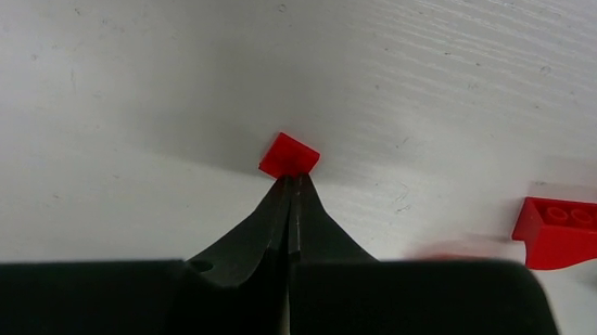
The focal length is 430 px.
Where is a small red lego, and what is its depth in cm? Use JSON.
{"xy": [564, 233], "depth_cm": 13.6}
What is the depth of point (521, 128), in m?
0.137
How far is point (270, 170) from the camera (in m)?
0.152
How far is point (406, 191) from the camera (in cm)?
15.2
